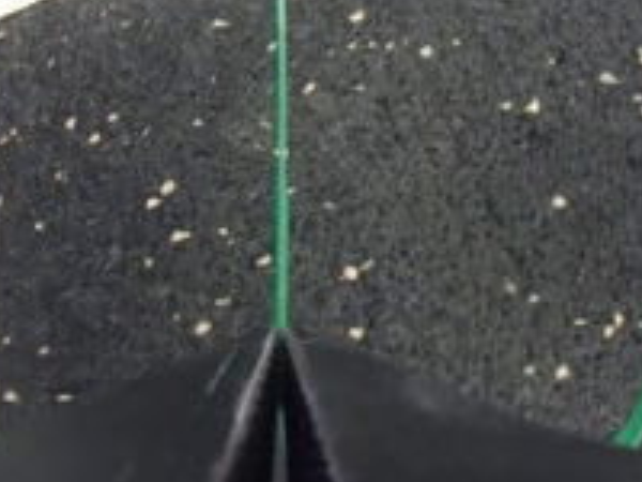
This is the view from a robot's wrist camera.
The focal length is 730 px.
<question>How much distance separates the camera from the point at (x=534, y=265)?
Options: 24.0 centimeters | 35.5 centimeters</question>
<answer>24.0 centimeters</answer>
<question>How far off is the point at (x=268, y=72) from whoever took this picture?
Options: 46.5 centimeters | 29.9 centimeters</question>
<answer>29.9 centimeters</answer>
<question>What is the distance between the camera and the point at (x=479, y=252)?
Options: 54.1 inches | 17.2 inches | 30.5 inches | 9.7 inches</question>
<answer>9.7 inches</answer>
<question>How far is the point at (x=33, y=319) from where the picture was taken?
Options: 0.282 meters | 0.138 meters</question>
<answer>0.282 meters</answer>
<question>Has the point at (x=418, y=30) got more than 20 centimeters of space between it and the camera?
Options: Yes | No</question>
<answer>Yes</answer>
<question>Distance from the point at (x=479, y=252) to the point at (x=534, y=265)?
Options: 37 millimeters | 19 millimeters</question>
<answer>19 millimeters</answer>
